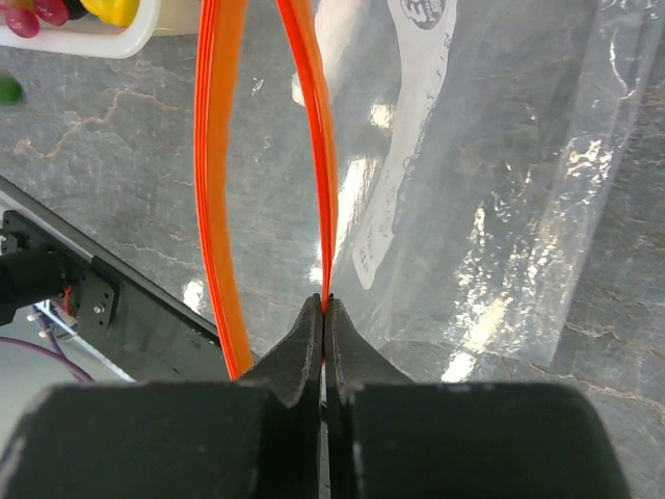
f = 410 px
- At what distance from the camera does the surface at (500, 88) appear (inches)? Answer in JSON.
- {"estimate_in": 10.4}
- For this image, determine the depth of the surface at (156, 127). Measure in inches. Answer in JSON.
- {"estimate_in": 15.3}
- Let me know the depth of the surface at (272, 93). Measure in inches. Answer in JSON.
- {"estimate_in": 13.0}
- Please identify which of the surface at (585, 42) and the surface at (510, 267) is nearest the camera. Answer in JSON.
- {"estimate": "surface at (585, 42)"}
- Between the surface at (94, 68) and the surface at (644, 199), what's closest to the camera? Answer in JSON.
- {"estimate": "surface at (644, 199)"}
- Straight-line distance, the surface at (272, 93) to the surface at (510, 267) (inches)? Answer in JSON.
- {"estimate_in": 9.0}
